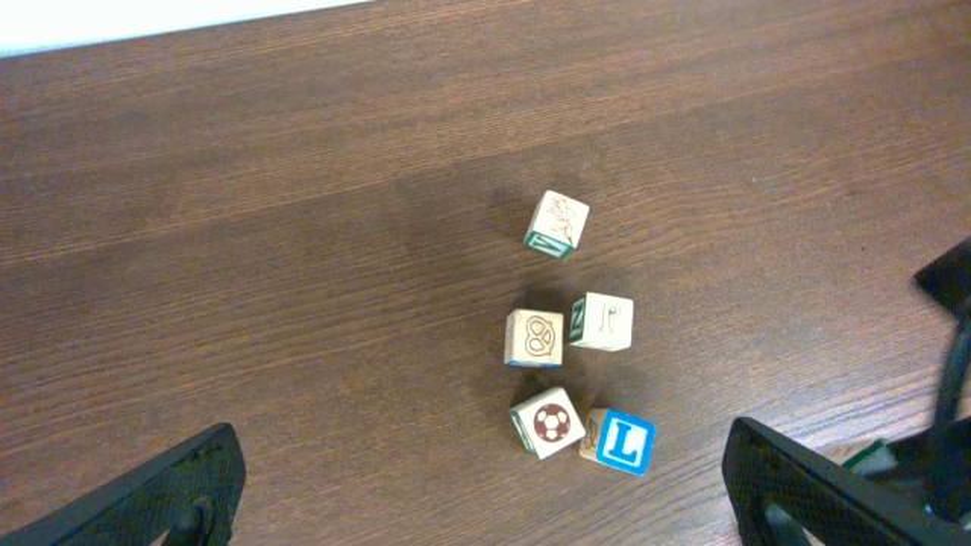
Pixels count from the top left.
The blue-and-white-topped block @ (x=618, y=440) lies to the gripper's right.
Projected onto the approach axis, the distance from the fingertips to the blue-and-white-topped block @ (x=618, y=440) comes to 140 millimetres.
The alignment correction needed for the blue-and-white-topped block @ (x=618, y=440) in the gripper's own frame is 75 millimetres right and 137 millimetres down.
